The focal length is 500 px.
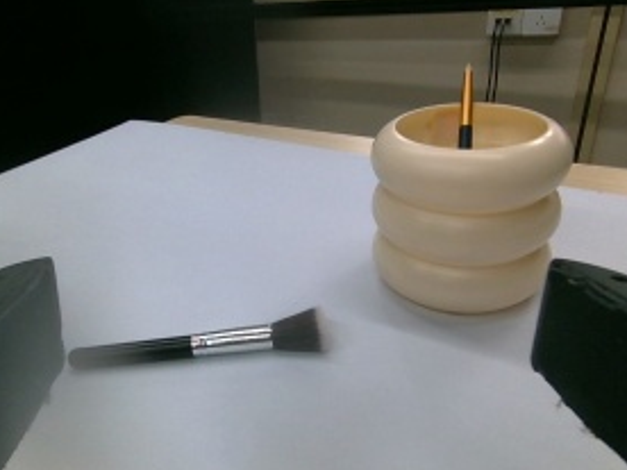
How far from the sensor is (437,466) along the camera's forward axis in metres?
0.21

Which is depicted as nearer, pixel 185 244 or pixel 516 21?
pixel 185 244

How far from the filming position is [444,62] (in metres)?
1.52

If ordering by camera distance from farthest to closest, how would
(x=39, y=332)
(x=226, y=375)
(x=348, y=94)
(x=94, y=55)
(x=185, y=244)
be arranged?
(x=348, y=94), (x=94, y=55), (x=185, y=244), (x=226, y=375), (x=39, y=332)

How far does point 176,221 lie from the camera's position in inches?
16.62

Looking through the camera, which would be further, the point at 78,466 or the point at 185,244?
the point at 185,244

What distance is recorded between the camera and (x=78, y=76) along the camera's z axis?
1.09 meters

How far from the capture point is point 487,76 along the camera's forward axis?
1485 millimetres

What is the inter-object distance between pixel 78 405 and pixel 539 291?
10.69 inches

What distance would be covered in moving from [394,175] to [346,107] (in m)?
1.52

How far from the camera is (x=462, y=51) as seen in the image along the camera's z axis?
148.5 centimetres

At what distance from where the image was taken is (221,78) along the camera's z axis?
1428 millimetres

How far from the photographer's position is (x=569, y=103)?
143.9 cm

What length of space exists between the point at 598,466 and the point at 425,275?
0.12 meters

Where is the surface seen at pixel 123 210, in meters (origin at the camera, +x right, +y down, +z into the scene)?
(-0.180, -0.024, 0.450)

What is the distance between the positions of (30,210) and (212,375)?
321 millimetres

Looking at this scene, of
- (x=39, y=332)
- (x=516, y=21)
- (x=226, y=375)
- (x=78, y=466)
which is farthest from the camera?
(x=516, y=21)

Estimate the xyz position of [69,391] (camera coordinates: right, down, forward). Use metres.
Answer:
(-0.135, 0.087, 0.256)

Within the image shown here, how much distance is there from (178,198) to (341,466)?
1.034 ft

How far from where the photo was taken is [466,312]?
29.2 centimetres

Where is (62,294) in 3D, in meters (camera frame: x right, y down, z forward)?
(-0.182, 0.043, 0.337)

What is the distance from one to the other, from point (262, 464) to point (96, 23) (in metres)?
1.19
